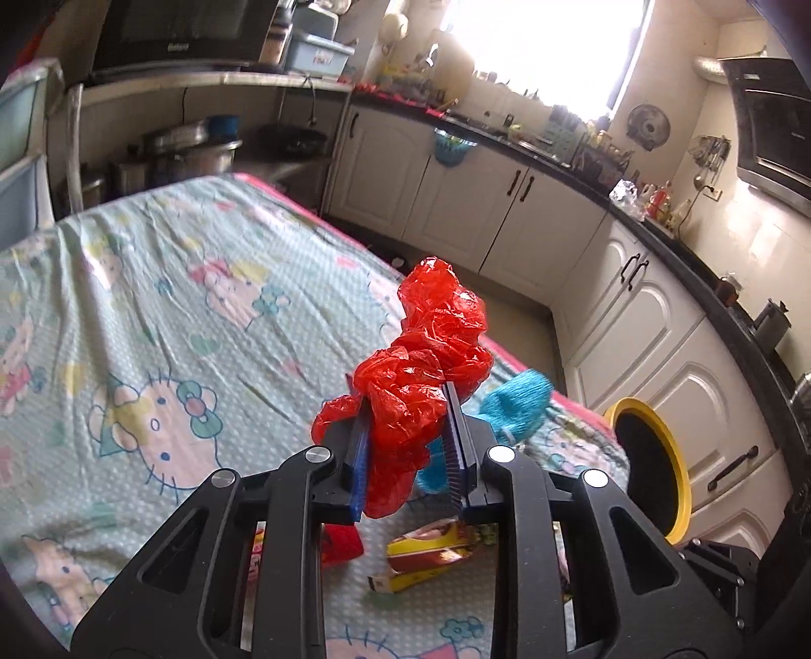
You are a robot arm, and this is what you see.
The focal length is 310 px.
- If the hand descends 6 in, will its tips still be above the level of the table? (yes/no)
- No.
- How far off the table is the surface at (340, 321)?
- 0.0 in.
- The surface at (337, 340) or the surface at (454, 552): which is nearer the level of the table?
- The surface at (337, 340).
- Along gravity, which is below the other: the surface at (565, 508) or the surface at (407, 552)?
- The surface at (407, 552).
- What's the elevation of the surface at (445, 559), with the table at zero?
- 1.0 in.
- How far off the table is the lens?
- 8.2 in.
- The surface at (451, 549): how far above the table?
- 0.9 in.
